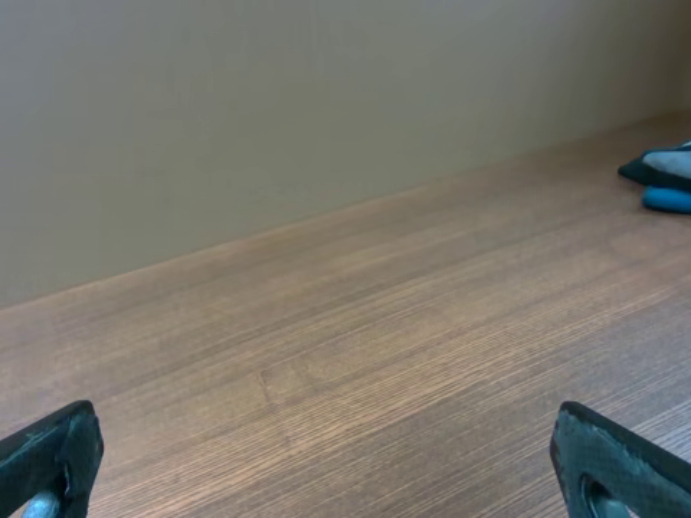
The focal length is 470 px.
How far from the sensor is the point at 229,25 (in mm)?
522

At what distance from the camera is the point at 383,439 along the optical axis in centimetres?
31.1

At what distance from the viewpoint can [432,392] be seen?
34.2 cm

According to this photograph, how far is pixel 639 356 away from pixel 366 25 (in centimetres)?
47.7

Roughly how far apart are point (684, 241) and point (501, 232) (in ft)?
0.584

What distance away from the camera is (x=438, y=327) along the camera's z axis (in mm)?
408

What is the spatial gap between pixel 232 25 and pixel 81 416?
53.2 cm

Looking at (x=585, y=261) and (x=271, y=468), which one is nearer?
(x=271, y=468)

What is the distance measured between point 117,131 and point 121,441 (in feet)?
1.128

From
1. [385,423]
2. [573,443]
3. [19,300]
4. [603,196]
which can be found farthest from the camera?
[603,196]

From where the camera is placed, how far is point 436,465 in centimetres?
28.9

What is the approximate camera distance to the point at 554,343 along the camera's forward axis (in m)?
0.374

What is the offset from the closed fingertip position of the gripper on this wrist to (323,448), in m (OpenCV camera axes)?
(-0.011, 0.092, 0.215)

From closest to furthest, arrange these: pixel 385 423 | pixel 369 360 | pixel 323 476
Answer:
pixel 323 476 → pixel 385 423 → pixel 369 360

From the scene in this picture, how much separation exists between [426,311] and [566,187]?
1.118ft

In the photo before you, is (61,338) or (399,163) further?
(399,163)

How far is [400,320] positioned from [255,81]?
33.9 centimetres

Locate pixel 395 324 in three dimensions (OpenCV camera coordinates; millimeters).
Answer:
(44, 58, 419)

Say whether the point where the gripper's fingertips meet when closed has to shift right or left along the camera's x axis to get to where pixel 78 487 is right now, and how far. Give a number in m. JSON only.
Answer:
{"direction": "left", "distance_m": 0.046}

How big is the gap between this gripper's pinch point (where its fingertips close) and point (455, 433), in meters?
0.240

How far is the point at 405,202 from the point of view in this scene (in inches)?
26.20

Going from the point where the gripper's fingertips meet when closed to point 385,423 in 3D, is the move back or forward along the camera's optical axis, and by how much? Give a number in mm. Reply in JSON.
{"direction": "forward", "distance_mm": 227}

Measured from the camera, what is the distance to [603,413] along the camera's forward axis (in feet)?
1.014

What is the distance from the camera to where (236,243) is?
610mm

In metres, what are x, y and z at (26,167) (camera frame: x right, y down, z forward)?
(-0.345, -0.099, 0.491)

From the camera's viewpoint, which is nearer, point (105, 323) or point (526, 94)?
point (105, 323)

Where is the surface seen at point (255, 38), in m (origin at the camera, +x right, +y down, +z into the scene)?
(-0.105, -0.257, 0.538)
